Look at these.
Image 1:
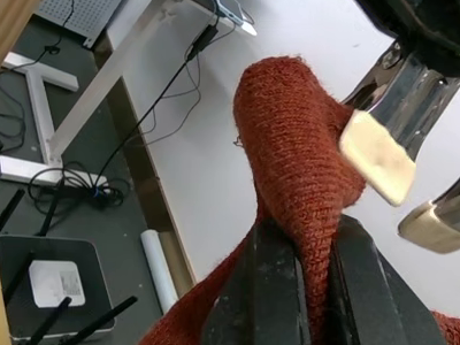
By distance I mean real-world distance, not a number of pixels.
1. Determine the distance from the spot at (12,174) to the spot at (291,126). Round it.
about 127 centimetres
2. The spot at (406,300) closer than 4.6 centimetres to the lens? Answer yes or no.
no
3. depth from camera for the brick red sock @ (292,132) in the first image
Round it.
about 8 centimetres
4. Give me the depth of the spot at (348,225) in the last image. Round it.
about 8 centimetres
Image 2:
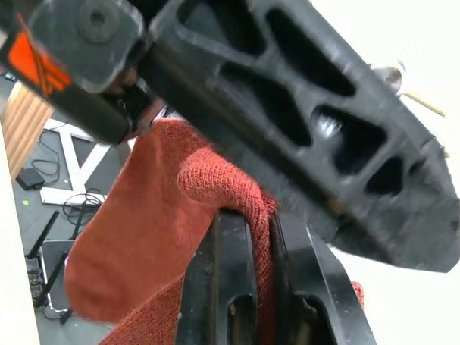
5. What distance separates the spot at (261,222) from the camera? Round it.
about 7 centimetres
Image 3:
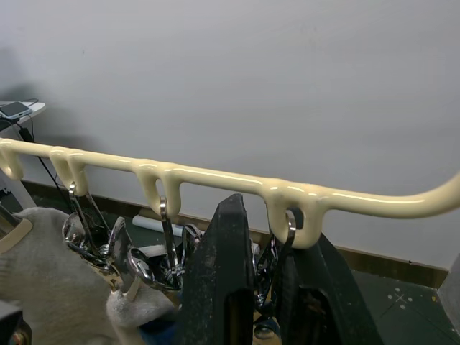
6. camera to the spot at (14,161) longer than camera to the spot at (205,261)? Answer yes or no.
yes
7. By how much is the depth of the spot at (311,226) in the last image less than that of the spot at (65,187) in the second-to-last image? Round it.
108 centimetres
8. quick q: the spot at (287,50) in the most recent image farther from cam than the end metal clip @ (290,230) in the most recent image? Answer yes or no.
yes
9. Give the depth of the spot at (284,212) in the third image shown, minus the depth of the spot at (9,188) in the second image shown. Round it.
-26 centimetres
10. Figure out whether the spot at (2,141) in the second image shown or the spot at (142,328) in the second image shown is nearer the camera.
the spot at (142,328) in the second image shown
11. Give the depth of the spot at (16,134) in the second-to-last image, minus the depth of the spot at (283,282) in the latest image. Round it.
34 centimetres
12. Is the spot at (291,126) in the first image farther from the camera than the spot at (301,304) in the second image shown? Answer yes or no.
yes
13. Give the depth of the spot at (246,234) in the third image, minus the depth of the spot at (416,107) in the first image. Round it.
-3 centimetres
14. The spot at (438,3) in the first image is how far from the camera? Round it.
about 10 centimetres
